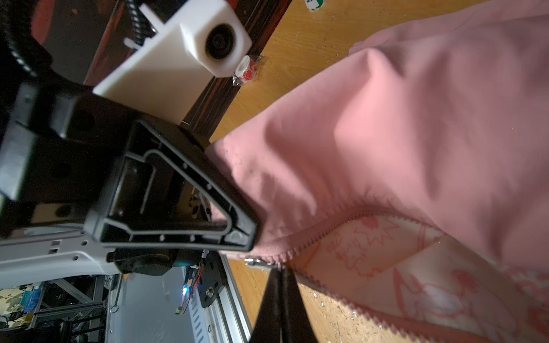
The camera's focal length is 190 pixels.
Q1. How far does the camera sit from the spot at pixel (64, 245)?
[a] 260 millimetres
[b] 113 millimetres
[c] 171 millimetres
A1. a

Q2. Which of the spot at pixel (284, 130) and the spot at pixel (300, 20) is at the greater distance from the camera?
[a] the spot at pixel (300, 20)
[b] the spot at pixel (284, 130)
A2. a

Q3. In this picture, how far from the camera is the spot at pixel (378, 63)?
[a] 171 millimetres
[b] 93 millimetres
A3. b

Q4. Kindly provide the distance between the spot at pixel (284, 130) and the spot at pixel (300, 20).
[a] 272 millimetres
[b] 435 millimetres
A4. b

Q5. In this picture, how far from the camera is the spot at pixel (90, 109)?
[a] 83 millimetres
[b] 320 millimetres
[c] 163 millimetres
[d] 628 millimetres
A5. a

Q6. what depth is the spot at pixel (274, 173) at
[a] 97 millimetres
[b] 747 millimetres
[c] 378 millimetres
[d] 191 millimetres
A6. a

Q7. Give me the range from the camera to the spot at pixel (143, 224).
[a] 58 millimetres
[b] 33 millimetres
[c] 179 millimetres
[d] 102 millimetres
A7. d

